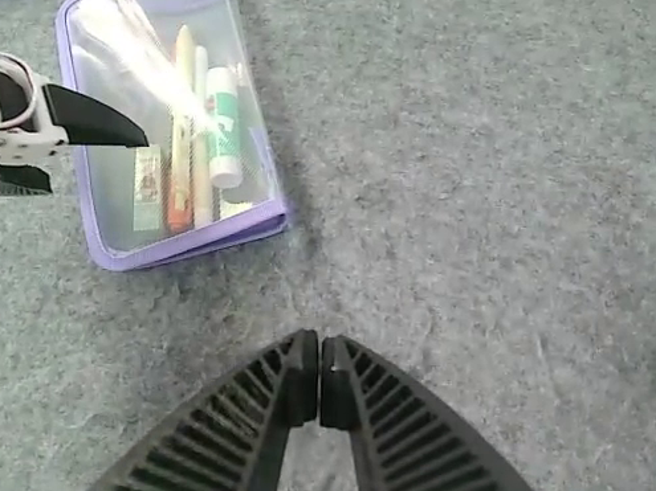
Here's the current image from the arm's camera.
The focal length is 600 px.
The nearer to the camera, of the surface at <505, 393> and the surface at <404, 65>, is the surface at <505, 393>.
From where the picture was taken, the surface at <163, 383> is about 34 cm away.
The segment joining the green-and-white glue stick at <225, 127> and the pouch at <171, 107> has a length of 5 cm.
